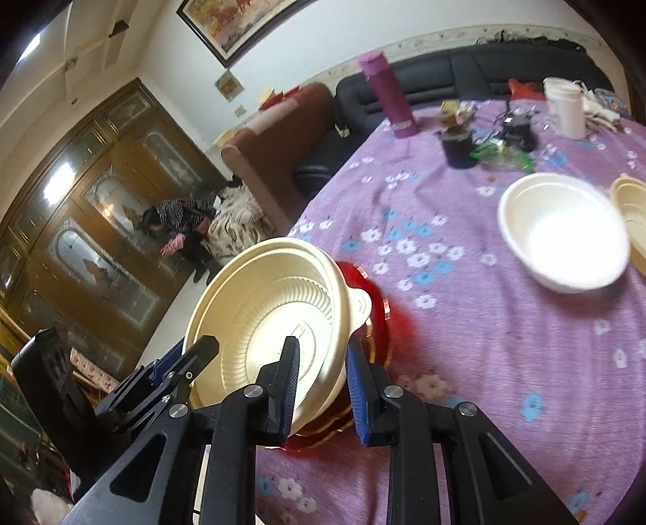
Check: the point at 420,259 nearer than 65 cm to camera? (Y/N) Y
is the point at 504,315 nearer to camera compared to the point at 352,162
(Y/N) Y
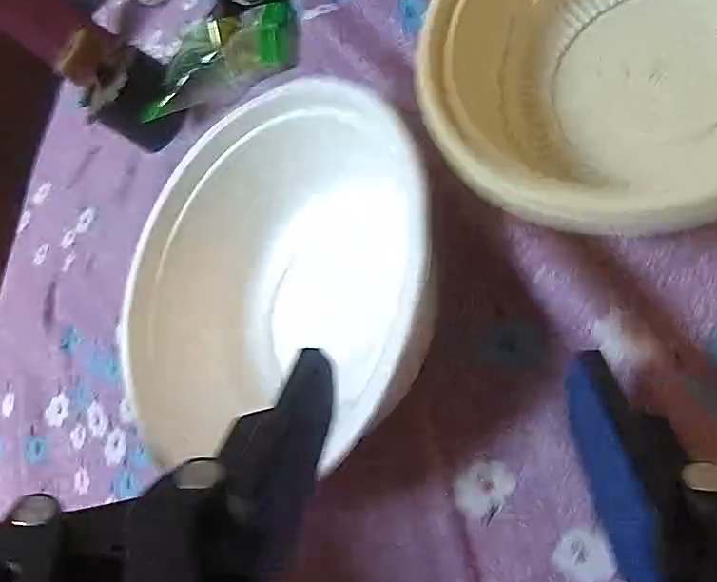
Check: the point at 631,271 nearer than 40 cm to camera? (Y/N) Y
is the point at 163,300 nearer to camera compared to the point at 28,119
(Y/N) Y
